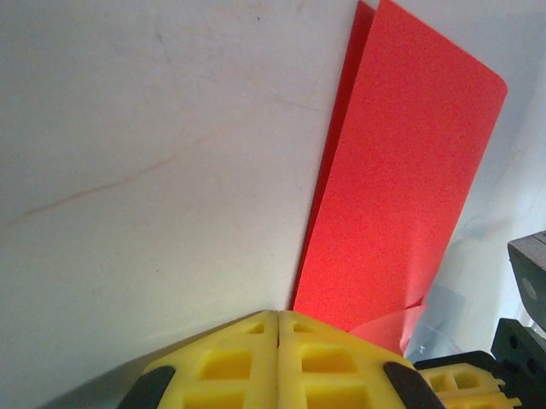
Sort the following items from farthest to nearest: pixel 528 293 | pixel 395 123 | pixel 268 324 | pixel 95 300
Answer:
pixel 528 293
pixel 395 123
pixel 268 324
pixel 95 300

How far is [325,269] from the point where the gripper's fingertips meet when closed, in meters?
0.02

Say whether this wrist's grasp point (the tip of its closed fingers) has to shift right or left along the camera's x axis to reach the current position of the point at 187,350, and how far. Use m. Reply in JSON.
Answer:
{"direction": "left", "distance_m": 0.020}

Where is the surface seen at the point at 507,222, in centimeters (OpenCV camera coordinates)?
(16.6, 1.3, 23.6)

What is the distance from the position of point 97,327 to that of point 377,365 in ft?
0.17

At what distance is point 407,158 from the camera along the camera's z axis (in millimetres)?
117

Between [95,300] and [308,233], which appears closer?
[95,300]

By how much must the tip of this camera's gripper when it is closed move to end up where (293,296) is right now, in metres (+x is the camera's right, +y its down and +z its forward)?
(0.004, -0.008, 0.005)

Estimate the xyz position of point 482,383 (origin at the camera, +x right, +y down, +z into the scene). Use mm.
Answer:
(95, 81, 151)

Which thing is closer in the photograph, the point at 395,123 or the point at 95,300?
the point at 95,300

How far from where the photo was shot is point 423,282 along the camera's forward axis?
0.531 ft

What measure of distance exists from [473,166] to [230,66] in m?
0.14

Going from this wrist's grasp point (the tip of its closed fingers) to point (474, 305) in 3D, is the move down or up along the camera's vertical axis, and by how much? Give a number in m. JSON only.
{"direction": "down", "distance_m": 0.041}

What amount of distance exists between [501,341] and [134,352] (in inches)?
7.73

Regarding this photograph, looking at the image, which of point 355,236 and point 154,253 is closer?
point 154,253

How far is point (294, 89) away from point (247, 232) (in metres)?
0.04

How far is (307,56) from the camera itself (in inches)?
2.95

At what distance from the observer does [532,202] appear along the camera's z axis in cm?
26.9

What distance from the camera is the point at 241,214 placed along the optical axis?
76mm

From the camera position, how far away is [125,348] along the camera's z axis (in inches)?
2.65

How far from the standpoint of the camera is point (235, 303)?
0.275ft

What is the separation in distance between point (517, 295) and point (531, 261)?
0.932ft

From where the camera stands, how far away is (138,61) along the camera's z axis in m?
0.05

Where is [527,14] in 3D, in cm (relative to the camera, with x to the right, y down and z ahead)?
(11.3, -8.4, 14.8)

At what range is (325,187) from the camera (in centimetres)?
9.2

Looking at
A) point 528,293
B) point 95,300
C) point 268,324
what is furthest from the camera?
point 528,293
